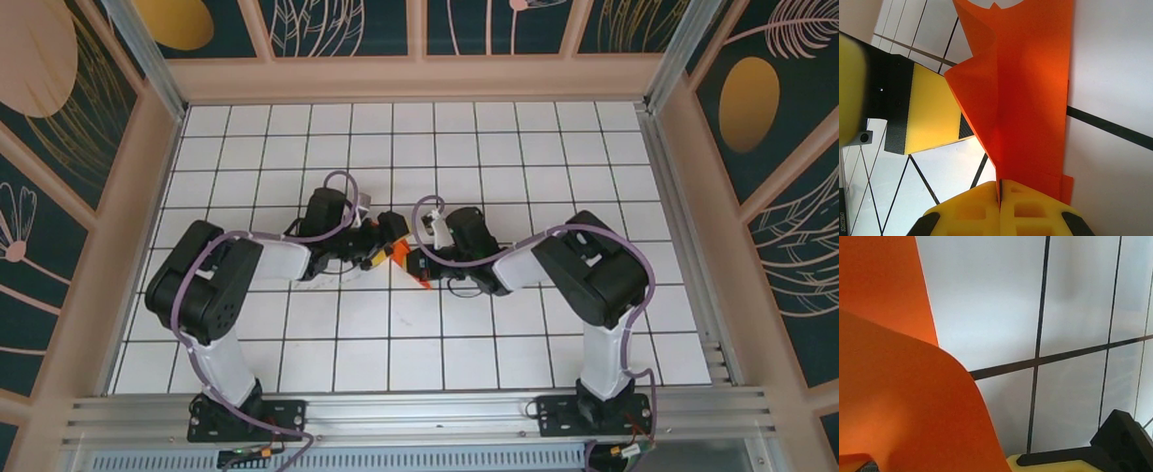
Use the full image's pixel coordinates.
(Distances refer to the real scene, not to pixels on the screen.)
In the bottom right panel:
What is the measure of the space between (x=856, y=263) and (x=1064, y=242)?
11.6 cm

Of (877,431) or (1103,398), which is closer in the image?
(877,431)

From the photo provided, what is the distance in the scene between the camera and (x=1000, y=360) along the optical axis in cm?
15.2

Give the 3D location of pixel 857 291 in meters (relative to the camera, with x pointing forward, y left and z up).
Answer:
(0.094, 0.034, 0.015)

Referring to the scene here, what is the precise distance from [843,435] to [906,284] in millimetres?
43

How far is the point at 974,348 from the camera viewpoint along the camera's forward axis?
13.7cm

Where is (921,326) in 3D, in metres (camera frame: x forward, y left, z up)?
(0.112, 0.022, 0.008)

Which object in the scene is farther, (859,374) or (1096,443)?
(1096,443)

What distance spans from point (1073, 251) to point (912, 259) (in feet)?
0.364

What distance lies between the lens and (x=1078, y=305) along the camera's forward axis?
20.5 centimetres

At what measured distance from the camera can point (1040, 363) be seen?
0.591 ft

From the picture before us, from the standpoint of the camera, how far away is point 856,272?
9.3 centimetres

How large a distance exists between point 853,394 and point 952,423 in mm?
24

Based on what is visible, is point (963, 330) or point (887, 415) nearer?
point (887, 415)

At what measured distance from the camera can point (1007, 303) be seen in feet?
0.492

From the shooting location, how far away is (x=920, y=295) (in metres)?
0.109

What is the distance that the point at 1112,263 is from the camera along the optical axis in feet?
0.780
